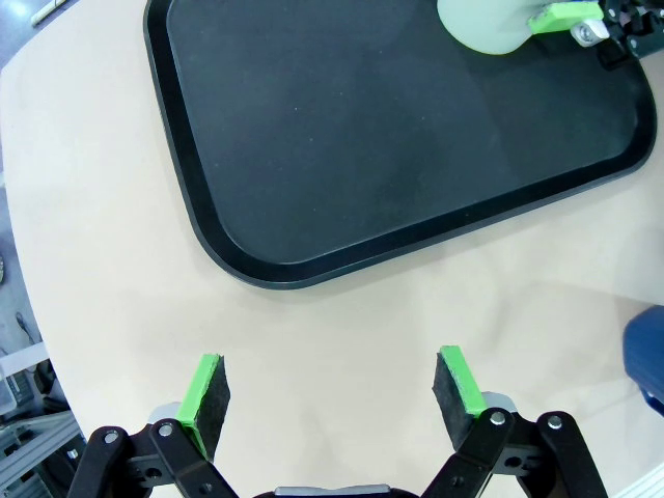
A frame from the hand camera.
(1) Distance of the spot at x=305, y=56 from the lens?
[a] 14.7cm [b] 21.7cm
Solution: b
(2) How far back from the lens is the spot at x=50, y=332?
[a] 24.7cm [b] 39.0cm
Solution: a
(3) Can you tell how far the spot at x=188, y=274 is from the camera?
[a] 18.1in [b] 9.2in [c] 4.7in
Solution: b
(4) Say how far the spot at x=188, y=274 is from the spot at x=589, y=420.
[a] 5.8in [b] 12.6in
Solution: b
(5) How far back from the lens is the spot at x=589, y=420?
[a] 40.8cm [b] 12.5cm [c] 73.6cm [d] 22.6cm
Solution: d
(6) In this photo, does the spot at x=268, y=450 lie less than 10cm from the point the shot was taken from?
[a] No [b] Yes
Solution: a
